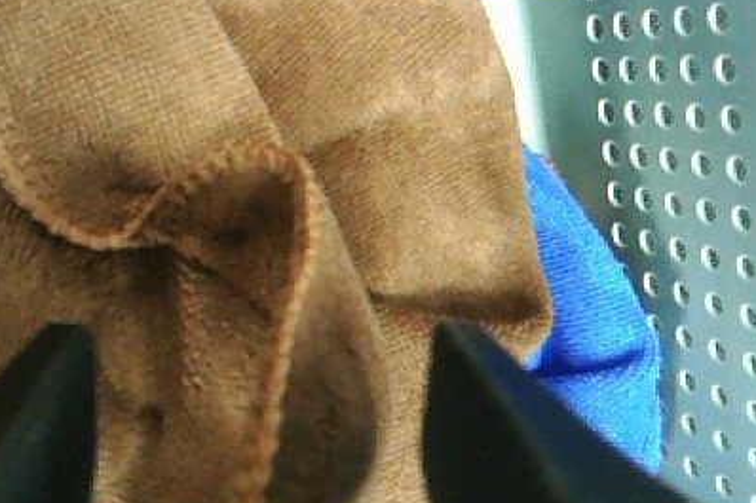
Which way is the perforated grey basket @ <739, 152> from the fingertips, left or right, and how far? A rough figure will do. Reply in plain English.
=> The sideways correction needed to align the end effector with the perforated grey basket @ <739, 152> is 0.10 m right.
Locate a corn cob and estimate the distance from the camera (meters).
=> No corn cob in view, so I can't say.
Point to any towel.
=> <133, 55>
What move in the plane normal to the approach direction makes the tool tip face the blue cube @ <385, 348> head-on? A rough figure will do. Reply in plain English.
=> I'd need a view that shows the blue cube, and this one doesn't.
